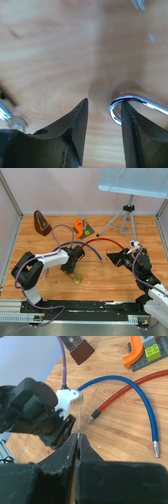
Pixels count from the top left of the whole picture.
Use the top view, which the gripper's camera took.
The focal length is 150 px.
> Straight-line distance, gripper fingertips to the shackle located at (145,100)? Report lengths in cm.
Approx. 3.9 cm.
